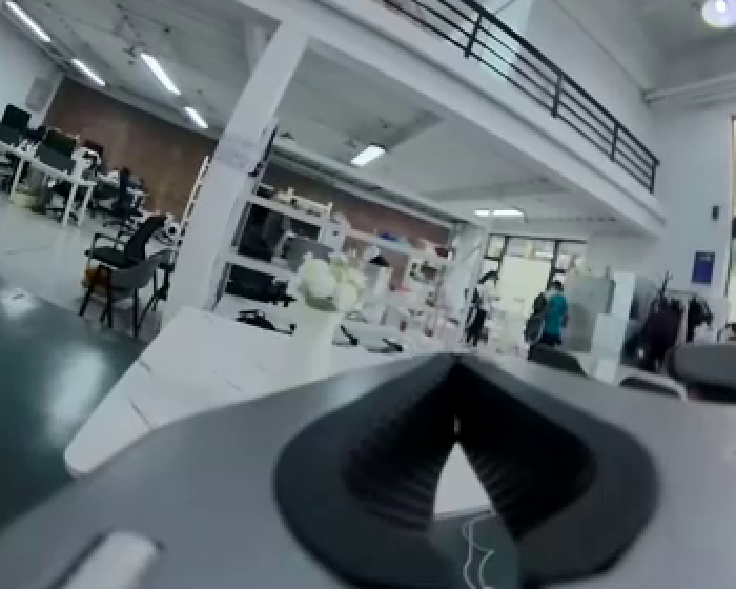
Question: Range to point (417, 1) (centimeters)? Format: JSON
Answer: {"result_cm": 200.3}

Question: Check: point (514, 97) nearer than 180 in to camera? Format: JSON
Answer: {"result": true}

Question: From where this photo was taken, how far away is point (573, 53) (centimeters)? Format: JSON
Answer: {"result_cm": 271.6}

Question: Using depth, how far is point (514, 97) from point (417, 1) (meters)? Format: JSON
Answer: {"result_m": 1.280}

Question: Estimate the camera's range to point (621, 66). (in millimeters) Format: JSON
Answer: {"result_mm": 2945}

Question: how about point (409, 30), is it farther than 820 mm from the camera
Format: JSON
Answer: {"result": true}

